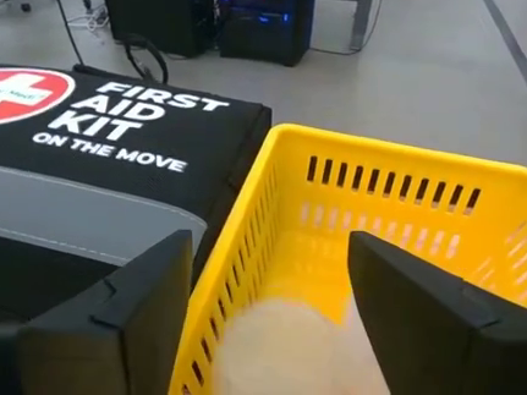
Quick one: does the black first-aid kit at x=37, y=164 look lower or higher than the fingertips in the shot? In the shot, the black first-aid kit at x=37, y=164 appears higher than the fingertips.
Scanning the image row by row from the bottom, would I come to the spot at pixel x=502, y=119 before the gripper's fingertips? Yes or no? No.
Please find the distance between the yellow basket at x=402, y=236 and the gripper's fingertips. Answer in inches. 4.2 in away.
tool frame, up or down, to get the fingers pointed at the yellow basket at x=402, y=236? You'd move down.
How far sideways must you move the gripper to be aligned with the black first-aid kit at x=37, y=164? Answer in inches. Roughly 3.4 in left.
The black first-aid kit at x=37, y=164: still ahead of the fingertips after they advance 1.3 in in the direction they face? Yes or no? Yes.
